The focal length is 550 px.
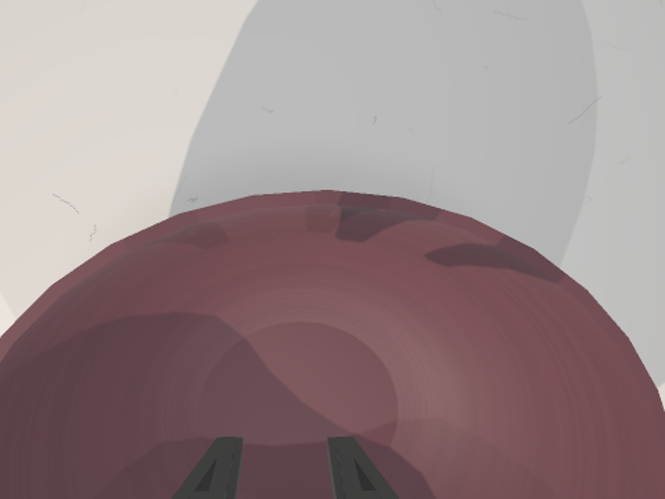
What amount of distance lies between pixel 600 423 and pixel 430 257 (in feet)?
0.22

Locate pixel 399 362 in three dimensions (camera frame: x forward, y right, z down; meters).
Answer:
(0.203, 0.024, 0.041)

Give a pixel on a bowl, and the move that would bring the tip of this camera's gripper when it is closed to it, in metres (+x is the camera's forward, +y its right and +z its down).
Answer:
(312, 362), offset (0.067, 0.004, -0.007)

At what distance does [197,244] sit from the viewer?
14.8 cm

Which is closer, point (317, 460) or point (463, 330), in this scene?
point (463, 330)

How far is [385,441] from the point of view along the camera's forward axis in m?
0.21

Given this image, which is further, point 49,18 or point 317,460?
point 317,460

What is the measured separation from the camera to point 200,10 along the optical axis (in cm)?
17.5

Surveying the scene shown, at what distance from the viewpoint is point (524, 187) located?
0.20 metres

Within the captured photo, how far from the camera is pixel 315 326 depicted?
0.20m

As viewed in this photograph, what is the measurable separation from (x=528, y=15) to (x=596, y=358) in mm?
114

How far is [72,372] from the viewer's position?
0.16 metres

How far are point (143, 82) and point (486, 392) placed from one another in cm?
15.6

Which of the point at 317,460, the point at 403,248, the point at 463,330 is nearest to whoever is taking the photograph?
the point at 403,248

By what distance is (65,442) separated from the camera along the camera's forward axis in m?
0.17

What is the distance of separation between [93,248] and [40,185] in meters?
0.03

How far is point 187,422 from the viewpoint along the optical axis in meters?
0.20

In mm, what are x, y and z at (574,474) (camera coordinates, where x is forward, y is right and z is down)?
(174, 73, 69)
